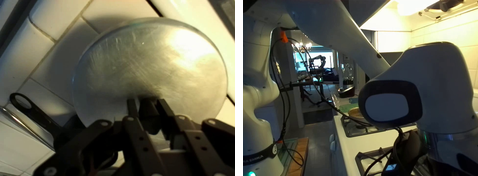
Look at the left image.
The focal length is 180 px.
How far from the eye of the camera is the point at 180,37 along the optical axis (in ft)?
0.47

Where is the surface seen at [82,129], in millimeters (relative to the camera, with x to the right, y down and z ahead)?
(-45, 53, 230)

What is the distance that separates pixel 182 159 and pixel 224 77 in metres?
0.10

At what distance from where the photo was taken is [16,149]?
330 mm

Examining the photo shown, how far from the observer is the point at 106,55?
0.15m

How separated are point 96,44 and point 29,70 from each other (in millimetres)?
126

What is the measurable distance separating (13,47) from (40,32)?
0.148 feet

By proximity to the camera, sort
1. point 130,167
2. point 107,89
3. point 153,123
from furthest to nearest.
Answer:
point 107,89 > point 153,123 > point 130,167

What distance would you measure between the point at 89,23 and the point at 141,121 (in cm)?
12.0

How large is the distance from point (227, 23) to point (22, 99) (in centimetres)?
25.9

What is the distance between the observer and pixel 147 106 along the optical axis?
0.16 m

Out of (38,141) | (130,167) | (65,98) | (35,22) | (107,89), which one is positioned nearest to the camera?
(130,167)

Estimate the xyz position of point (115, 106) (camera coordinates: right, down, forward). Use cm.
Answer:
(-0.2, 1.9, 17.9)

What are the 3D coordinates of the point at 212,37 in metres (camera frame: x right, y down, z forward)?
(0.111, -0.060, 0.213)

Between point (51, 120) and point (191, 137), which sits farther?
point (51, 120)

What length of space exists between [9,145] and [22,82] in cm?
15.6

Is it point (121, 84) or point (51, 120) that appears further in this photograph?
point (51, 120)

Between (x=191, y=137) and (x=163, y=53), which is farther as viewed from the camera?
(x=163, y=53)

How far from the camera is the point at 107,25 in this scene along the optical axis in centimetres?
19.6

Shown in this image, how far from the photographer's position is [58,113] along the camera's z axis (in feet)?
0.90

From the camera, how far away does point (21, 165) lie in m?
0.36

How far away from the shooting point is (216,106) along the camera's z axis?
17.6 centimetres

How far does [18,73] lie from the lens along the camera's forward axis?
0.765ft
